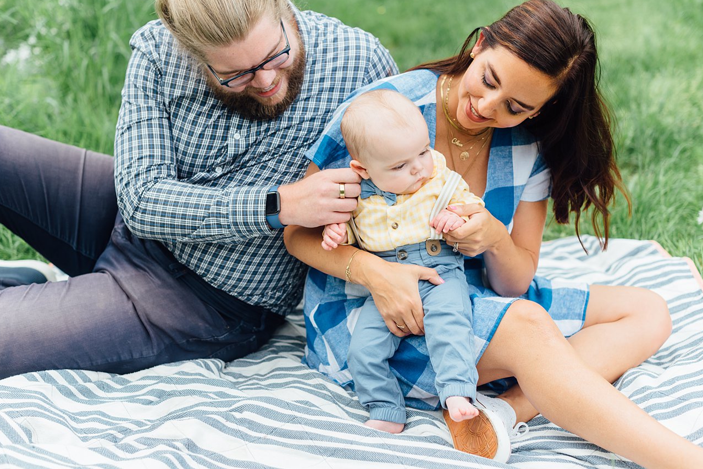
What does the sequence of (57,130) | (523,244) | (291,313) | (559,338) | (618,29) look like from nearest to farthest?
(559,338) → (523,244) → (291,313) → (57,130) → (618,29)

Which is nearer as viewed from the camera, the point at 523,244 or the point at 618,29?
the point at 523,244

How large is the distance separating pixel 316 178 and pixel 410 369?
0.71 m

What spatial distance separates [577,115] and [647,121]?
2.03 metres

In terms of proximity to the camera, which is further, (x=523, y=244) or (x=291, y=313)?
(x=291, y=313)

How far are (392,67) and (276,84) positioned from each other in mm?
558

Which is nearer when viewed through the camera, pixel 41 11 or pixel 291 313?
pixel 291 313

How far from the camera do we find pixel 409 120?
214cm

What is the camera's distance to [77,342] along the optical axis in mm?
2489

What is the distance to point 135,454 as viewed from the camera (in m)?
2.14

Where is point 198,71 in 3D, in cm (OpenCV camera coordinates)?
(-55, -58, 250)

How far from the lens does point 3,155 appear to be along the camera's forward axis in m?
2.59

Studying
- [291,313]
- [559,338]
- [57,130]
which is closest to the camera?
[559,338]

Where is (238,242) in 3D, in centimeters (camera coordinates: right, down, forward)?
(-41, 3, 254)

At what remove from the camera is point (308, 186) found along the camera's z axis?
2.25 meters

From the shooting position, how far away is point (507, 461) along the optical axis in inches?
85.4

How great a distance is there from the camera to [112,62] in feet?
13.5

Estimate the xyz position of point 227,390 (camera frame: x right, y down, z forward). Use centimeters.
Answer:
(-44, 56, 250)

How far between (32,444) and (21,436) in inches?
3.1

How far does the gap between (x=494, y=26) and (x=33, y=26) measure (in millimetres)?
3242

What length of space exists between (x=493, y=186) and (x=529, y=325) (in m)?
0.57

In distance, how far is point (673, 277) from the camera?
10.0ft

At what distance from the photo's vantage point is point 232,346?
2.78m
